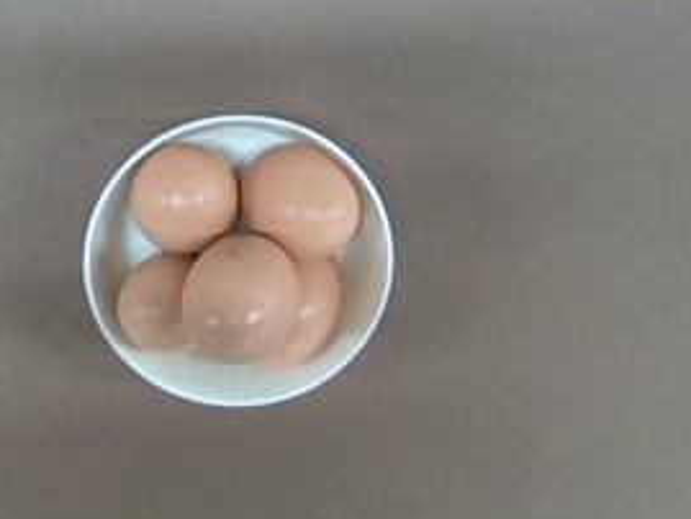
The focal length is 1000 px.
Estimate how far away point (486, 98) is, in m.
0.412
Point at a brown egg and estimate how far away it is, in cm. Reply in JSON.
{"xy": [240, 301], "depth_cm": 37.0}
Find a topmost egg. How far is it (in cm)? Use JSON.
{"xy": [183, 196], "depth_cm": 37.2}
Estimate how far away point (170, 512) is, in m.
0.476
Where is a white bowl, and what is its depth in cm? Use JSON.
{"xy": [114, 247], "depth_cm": 40.2}
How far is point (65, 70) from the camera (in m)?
0.406
